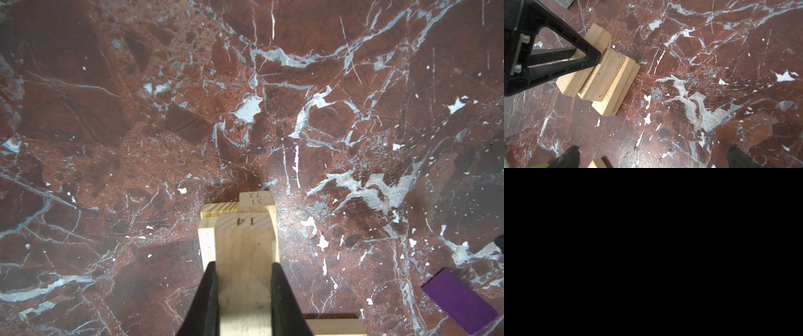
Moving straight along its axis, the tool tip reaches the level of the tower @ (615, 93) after 9.5 centimetres.
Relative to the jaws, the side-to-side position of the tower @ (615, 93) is 4.3 centimetres to the left.
